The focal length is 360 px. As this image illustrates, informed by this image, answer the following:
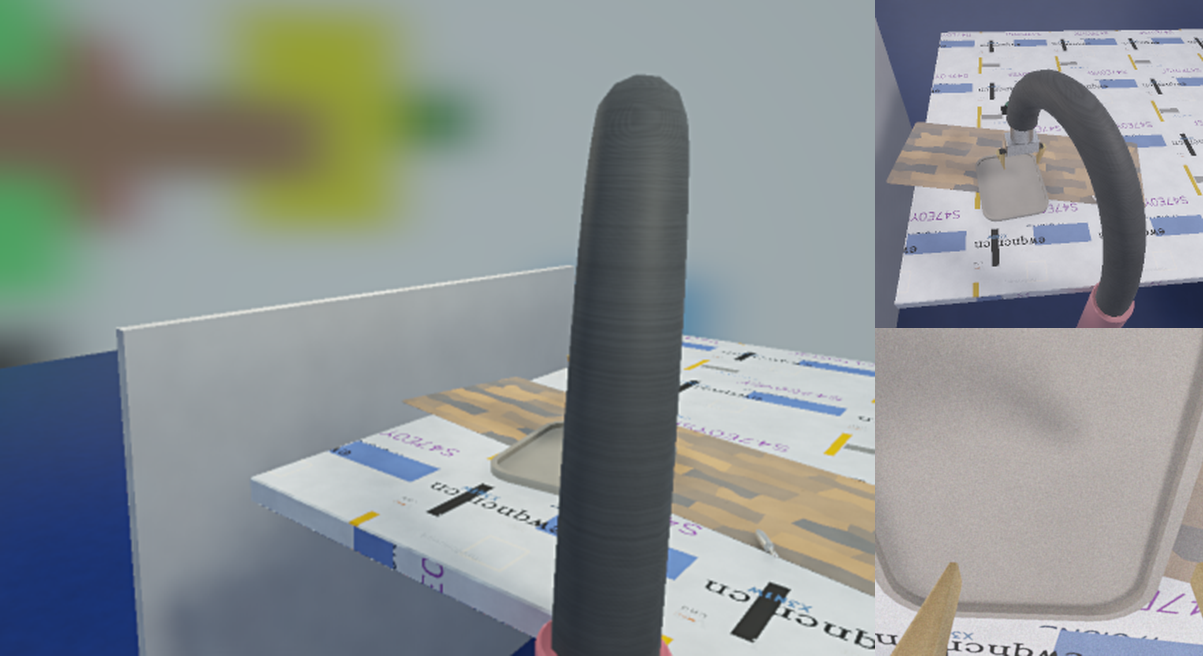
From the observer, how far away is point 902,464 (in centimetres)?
17.8

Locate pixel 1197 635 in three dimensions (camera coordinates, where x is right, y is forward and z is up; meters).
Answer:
(0.120, 0.271, -0.109)

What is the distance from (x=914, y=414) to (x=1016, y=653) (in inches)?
8.63

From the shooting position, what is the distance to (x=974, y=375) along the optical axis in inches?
5.83

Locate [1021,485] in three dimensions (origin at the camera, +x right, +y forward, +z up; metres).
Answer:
(-0.008, 0.182, 0.003)

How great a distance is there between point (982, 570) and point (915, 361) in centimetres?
12.9

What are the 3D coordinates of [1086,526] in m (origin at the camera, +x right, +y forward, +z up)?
(0.027, 0.199, -0.019)

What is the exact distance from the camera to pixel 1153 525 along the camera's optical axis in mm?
196

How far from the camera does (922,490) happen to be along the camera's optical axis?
0.615ft

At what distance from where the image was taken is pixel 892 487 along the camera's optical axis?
0.19 metres

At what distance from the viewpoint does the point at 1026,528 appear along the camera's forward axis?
202mm

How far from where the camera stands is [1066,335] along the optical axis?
5.37 inches

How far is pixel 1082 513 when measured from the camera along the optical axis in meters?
0.19

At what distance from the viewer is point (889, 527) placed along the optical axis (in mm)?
206
